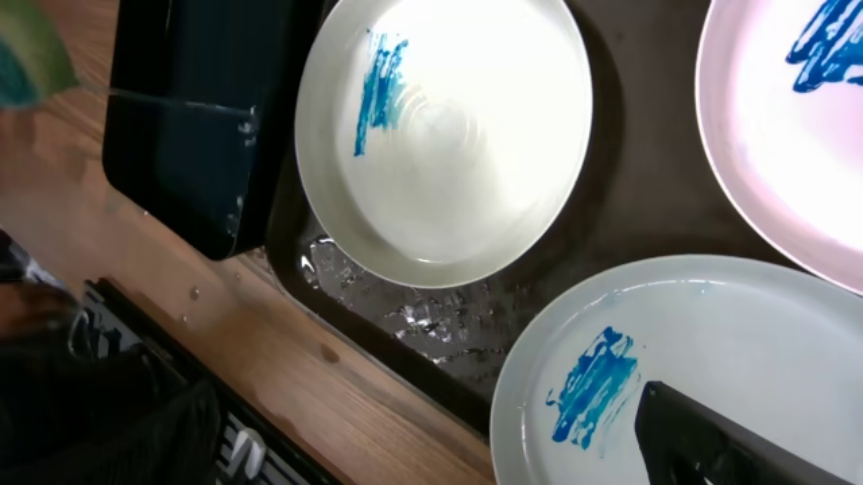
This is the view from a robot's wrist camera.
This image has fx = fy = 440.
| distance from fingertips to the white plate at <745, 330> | 17.3 centimetres. |
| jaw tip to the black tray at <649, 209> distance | 16.5 centimetres. |
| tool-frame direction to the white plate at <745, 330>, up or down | Down. |
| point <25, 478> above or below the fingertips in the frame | Below. |
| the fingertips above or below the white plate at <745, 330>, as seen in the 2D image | Below. |
